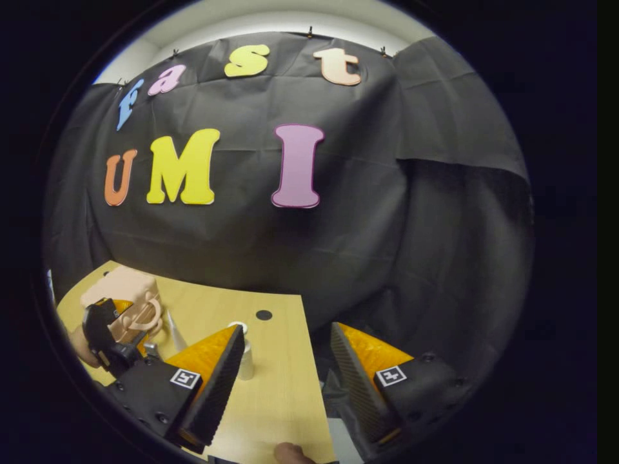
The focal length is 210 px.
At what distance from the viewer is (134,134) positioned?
0.55 metres

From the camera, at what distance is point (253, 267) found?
0.73 meters

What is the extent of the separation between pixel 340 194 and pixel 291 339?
0.56 m

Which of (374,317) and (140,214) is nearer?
(140,214)

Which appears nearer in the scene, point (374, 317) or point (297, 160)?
point (297, 160)

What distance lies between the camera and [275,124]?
0.61 meters

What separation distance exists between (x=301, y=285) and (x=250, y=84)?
0.94 metres

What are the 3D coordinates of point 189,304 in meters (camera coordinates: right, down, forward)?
(-0.415, 0.291, 0.585)

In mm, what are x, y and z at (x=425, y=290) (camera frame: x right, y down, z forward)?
(445, 246, 650)

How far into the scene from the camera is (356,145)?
0.68 metres

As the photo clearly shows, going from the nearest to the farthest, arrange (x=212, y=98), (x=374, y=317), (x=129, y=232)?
(x=212, y=98) < (x=129, y=232) < (x=374, y=317)

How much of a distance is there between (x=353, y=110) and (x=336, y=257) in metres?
0.65

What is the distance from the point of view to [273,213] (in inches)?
26.57

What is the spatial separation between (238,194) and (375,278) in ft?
2.17

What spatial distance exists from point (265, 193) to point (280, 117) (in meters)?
0.32

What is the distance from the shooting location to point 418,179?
715 millimetres

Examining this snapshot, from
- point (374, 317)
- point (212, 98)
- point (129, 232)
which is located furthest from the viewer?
point (374, 317)

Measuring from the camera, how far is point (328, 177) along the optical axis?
0.68 meters

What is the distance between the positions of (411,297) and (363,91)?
0.95 m

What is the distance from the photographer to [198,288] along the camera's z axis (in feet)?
2.28

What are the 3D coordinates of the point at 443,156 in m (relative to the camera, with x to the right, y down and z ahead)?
(0.448, -0.279, 0.523)

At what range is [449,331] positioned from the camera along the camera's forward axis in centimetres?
50.7
